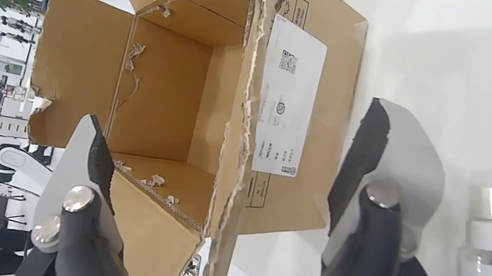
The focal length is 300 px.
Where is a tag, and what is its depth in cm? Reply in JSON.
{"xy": [296, 55], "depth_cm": 25.7}
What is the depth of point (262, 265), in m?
0.373
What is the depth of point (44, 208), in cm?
8.7
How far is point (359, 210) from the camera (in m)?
0.077
